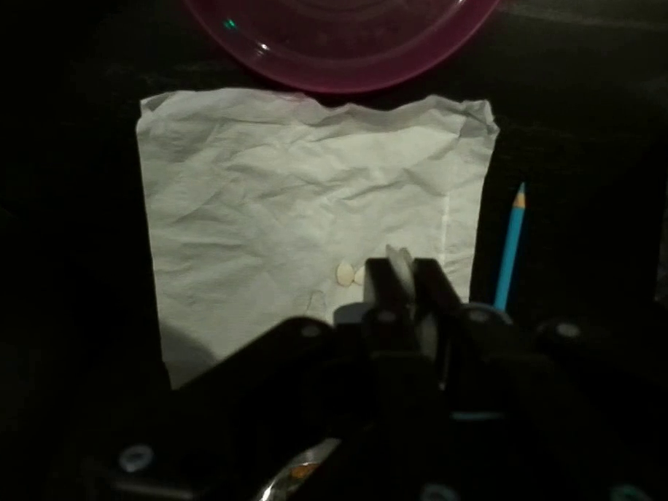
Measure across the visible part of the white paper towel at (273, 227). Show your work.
Actual size ≈ 20.4 cm
Edge pixels: (151, 242), (479, 203)
Size in the image = √((479 − 151)² + (242 − 203)²) = 330 px
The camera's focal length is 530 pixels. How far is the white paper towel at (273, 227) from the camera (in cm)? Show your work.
Depth = focal length × actual size / size in the image = 530 × 20.4 / 330 = 32.8 cm
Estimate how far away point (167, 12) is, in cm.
29.5
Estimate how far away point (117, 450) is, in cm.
8.5
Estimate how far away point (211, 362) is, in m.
0.361
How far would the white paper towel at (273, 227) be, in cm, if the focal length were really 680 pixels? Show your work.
Depth = focal length × actual size / size in the image = 680 × 20.4 / 330 = 42.0 cm
